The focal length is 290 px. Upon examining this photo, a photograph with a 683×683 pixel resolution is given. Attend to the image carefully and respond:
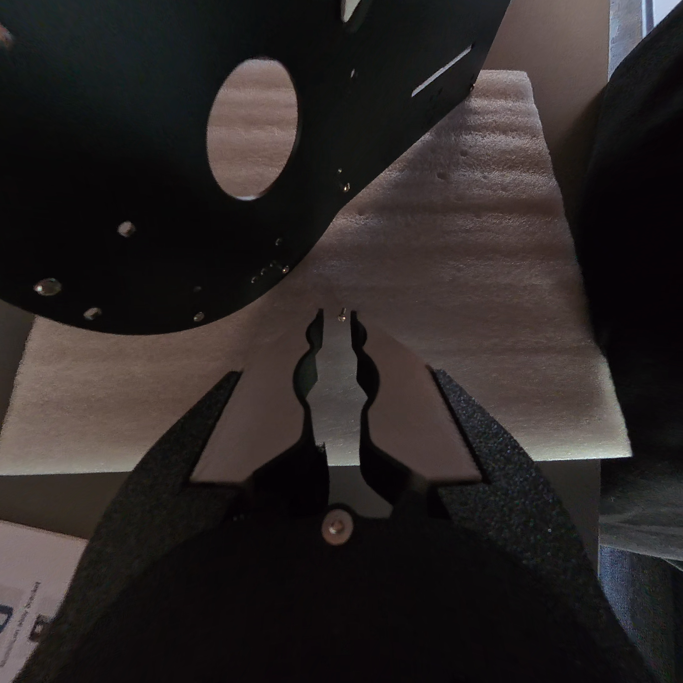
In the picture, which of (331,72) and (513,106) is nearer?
(331,72)

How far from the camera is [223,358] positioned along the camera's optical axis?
152mm

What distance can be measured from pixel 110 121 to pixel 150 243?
3.2 cm

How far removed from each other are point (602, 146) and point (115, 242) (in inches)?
10.62

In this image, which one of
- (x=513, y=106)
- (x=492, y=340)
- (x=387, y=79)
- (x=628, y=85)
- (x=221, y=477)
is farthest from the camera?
(x=513, y=106)

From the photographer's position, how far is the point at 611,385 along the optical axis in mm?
156

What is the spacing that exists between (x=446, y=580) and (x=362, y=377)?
0.226 feet

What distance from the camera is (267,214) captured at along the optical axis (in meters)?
0.120

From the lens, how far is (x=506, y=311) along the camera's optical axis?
0.164 meters

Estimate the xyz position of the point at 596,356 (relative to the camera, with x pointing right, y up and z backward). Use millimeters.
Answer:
(142, -8, -160)

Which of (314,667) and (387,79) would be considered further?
(387,79)

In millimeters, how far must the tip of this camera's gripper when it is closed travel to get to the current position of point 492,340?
85

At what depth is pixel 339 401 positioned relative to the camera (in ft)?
0.485

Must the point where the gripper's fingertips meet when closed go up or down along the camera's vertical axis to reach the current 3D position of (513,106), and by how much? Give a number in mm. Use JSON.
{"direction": "up", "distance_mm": 160}

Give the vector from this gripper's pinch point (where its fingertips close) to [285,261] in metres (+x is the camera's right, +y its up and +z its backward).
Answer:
(-0.030, 0.029, -0.004)

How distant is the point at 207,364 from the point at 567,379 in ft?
0.632

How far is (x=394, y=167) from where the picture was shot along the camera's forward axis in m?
0.191

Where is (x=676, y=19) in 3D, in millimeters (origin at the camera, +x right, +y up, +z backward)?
(185, 178, -158)

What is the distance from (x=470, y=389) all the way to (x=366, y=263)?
9.1 centimetres

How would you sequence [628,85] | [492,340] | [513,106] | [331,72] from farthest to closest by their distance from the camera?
1. [513,106]
2. [628,85]
3. [492,340]
4. [331,72]

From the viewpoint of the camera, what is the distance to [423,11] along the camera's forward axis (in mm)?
114

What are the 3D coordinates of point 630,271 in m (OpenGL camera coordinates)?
(0.151, 0.036, -0.150)

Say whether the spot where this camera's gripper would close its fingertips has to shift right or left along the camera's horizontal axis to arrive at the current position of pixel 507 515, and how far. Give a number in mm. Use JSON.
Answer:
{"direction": "right", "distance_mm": 33}

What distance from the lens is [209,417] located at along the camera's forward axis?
0.256ft

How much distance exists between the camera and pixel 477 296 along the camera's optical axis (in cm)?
16.6

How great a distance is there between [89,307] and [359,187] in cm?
14.6

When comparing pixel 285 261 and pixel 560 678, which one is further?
pixel 285 261
